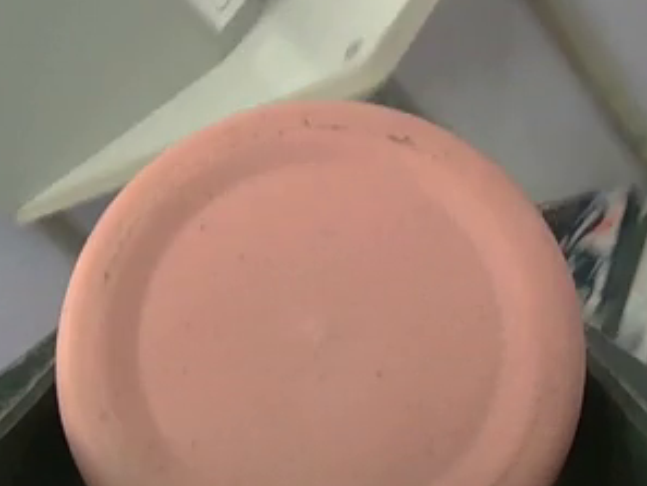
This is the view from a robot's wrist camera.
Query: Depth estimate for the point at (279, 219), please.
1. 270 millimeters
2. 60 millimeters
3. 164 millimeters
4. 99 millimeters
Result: 4
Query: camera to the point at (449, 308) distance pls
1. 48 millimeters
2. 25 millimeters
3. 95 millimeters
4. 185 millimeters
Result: 3
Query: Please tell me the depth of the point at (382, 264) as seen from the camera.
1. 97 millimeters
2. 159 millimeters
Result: 1
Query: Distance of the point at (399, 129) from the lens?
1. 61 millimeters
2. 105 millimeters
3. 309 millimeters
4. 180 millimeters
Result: 2
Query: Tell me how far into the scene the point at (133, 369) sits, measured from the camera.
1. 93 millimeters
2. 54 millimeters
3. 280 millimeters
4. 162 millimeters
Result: 1
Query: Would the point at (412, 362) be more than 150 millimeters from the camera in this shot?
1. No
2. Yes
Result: 1
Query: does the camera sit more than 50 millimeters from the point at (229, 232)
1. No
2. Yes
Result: 2
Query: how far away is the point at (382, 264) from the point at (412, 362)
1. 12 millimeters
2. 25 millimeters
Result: 1
